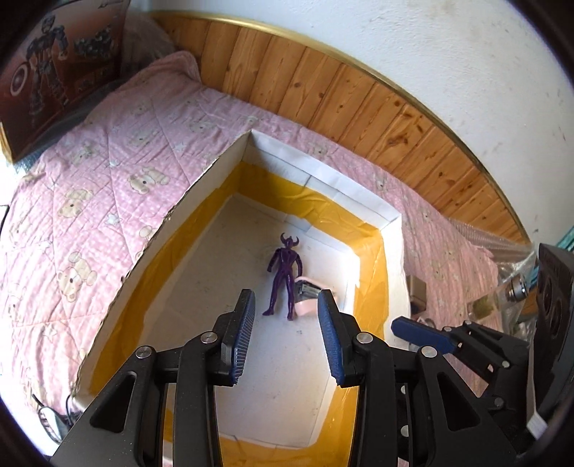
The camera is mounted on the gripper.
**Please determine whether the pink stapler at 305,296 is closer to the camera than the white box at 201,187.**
Nope

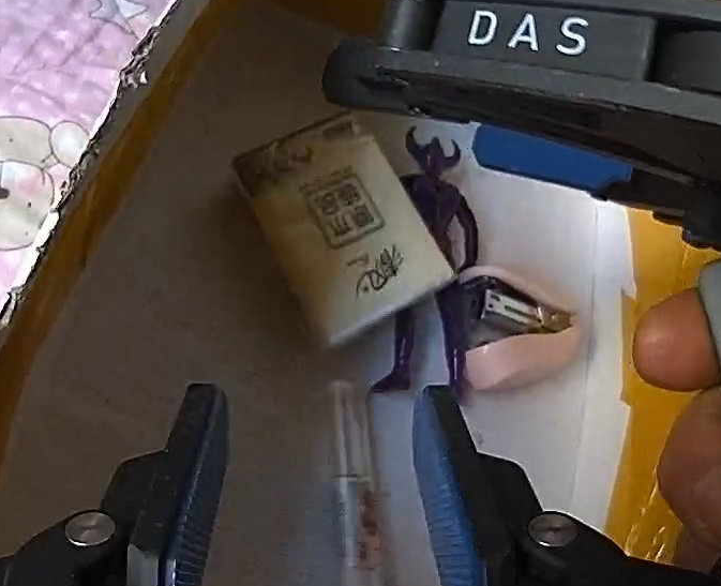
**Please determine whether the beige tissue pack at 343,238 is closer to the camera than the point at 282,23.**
Yep

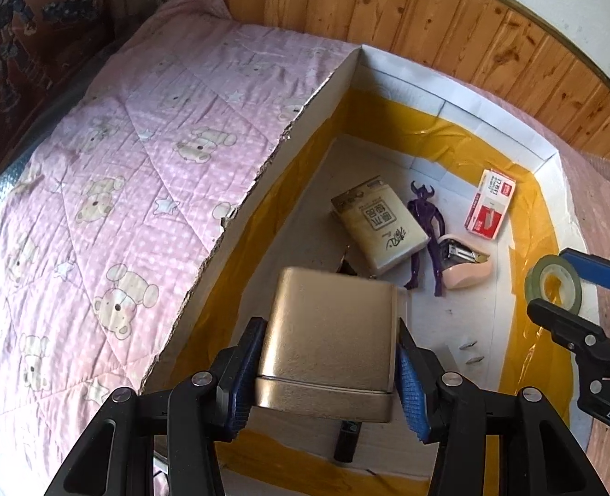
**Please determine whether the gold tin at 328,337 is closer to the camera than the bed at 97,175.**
Yep

